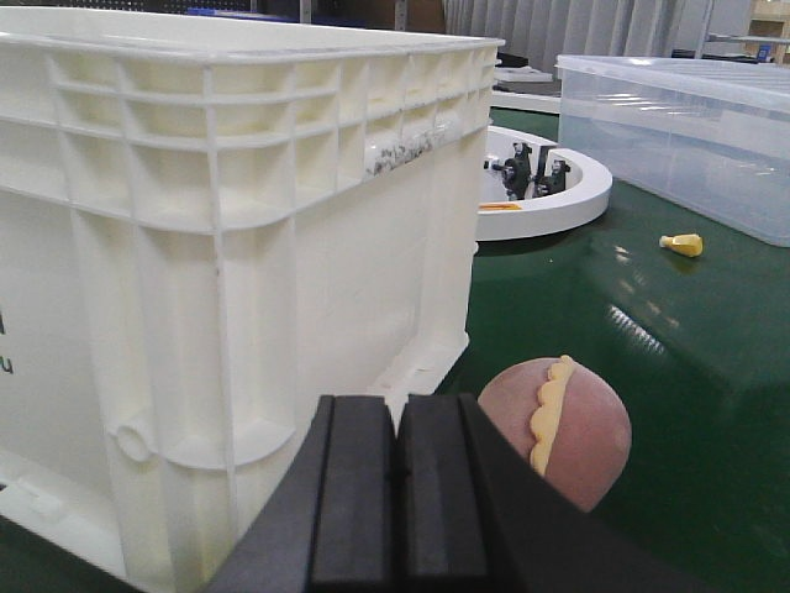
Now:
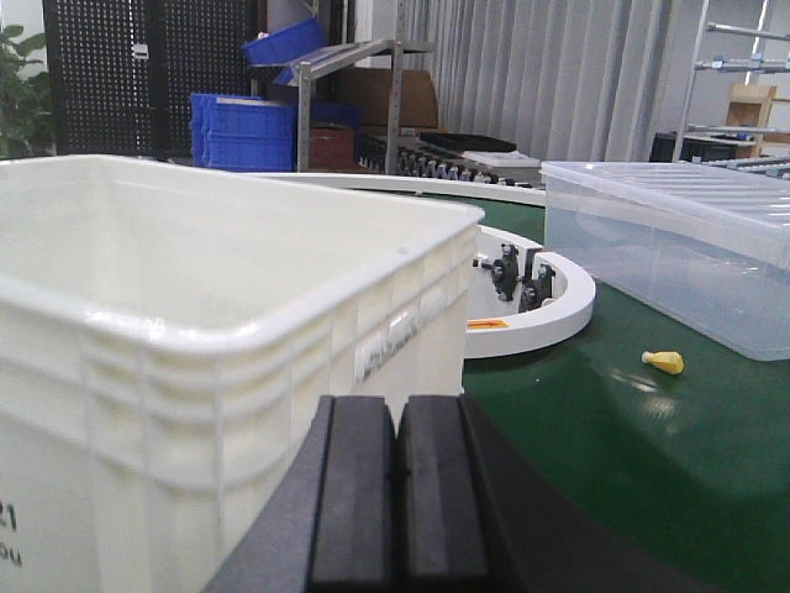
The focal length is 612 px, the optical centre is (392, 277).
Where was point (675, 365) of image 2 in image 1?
[694, 246]
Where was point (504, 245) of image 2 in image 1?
[516, 143]
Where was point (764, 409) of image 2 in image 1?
[786, 287]
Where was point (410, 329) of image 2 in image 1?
[424, 141]
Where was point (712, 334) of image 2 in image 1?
[733, 223]
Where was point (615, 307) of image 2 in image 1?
[631, 200]
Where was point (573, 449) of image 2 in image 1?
[587, 318]
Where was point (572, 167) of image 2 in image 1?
[591, 59]
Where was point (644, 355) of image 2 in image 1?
[662, 239]
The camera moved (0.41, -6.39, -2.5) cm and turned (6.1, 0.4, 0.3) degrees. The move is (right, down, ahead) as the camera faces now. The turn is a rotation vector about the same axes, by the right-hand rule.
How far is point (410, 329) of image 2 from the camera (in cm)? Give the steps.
Match in image 1: (424, 141)
Lens distortion: small
With the camera's turn undone = (424, 141) rotated by (-6.1, -0.4, -0.3) degrees = (419, 208)
Parallax in y = 208 - 329 = -121 px
Pixels from centre = 208 - 277 = -69 px
Depth = (focal length * move down - pixels from centre * move ahead) / parallax = (612 * (-6.39) - (-69) * (-2.5)) / (-121) = (-3910.68 - 172.5) / (-121) = -4083.18 / (-121) = 33.7 cm
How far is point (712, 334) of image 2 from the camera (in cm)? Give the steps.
Match in image 1: (733, 223)
Lens distortion: small
With the camera's turn undone = (733, 223) rotated by (-6.1, -0.4, -0.3) degrees = (726, 287)
Parallax in y = 287 - 334 = -47 px
Pixels from centre = 287 - 277 = 10 px
Depth = (focal length * move down - pixels from centre * move ahead) / parallax = (612 * (-6.39) - 10 * (-2.5)) / (-47) = (-3910.68 - (-25)) / (-47) = -3885.68 / (-47) = 82.7 cm
